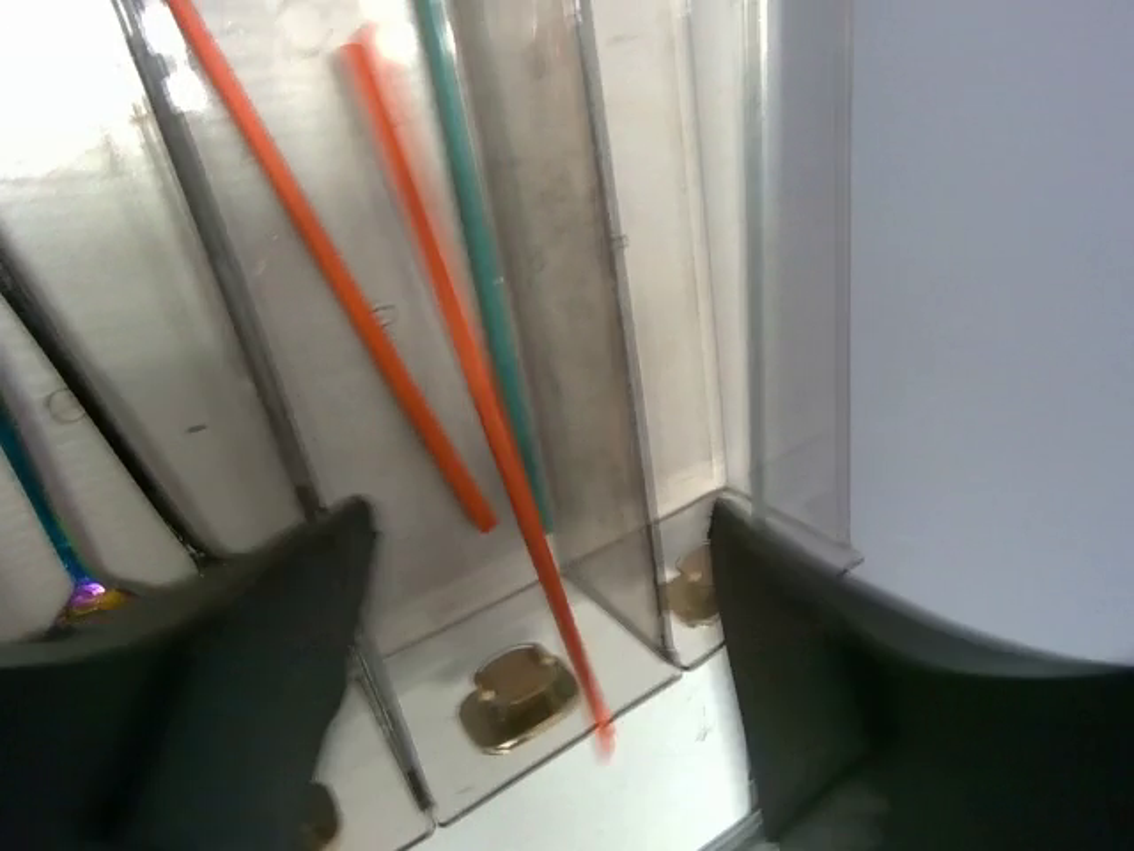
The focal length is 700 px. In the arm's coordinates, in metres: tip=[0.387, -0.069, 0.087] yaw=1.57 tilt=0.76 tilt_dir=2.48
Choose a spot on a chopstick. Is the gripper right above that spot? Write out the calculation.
Chopstick: at (364, 66)
Spot straight below the gripper: (426, 428)
Error right in the picture ≈ -0.011 m
Error up in the picture ≈ 0.096 m
Picture right, in the arm's axes = (cos(yaw), sin(yaw)) = (cos(1.57), sin(1.57)) = (0.001, 1.000)
Picture up, in the arm's axes = (-sin(yaw), cos(yaw)) = (-1.000, 0.001)
Move = error right × picture right + error up × picture up = -0.011 × (0.001, 1.000) + 0.096 × (-1.000, 0.001) = (-0.096, -0.011) m
Goal = tip + move = (0.387, -0.069) + (-0.096, -0.011) = (0.291, -0.080) m
Distance to move = √((-0.096)² + (-0.011)²) = 0.097 m
Lined up (within 0.02 m)? 0.097 ≥ 0.02, so no
